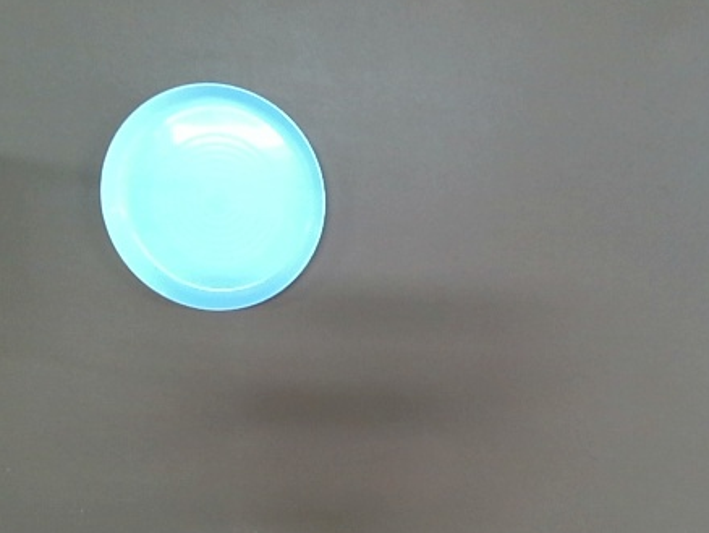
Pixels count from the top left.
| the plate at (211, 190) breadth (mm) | 187 |
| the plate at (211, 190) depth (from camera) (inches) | 21.0 |
